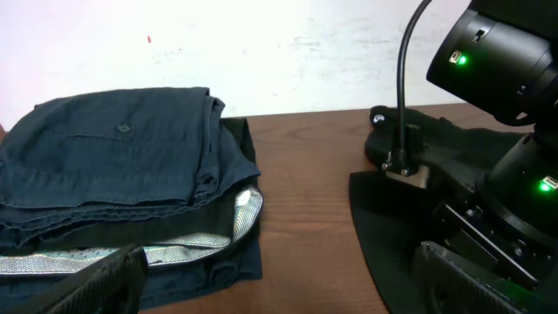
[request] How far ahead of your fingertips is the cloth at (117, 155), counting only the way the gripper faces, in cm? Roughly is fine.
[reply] 19 centimetres.
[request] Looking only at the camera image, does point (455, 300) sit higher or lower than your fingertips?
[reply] Lower.
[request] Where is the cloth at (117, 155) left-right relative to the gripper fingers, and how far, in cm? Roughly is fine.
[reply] 17 centimetres to the left.
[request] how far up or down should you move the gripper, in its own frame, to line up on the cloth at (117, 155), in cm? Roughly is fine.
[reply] 6 centimetres down.
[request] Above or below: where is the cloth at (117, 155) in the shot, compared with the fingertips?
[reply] Above.
